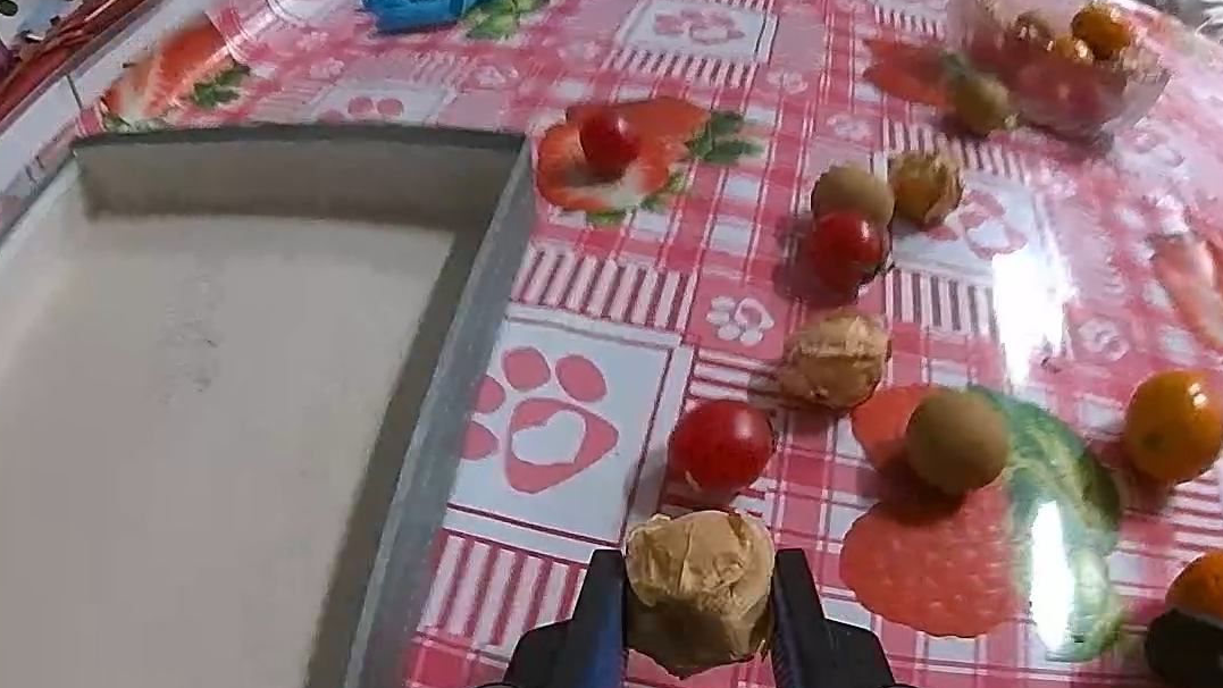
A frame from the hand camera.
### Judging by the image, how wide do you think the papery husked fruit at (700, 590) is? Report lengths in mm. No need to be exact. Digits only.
23

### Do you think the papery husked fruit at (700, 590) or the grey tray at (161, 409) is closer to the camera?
papery husked fruit

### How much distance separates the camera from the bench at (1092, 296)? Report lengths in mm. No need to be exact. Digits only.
232

